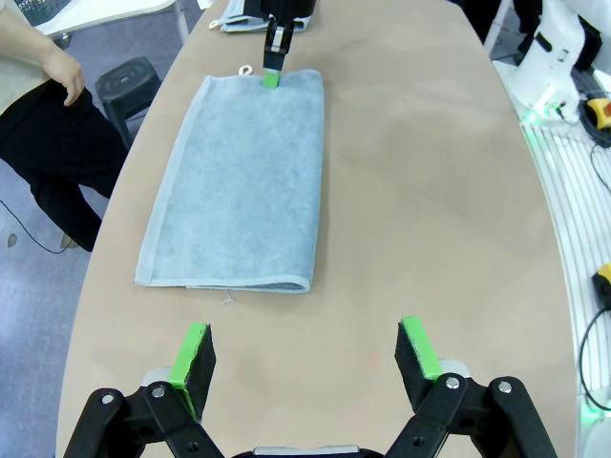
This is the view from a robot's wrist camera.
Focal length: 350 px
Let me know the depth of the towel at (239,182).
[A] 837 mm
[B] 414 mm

[B]

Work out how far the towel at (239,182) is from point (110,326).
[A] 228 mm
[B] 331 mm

[A]

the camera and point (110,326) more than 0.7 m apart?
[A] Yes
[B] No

[B]

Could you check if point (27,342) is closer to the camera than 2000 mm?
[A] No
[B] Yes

[B]

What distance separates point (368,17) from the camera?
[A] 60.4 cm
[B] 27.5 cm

[A]

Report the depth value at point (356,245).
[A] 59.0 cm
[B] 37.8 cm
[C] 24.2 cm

[B]

